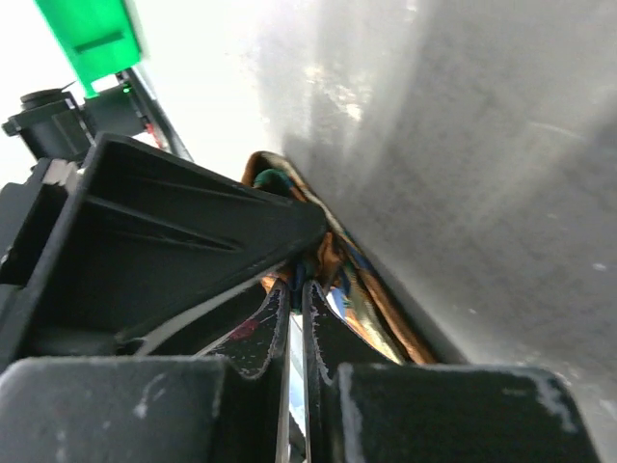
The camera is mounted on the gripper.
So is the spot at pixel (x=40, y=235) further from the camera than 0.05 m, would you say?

Yes.

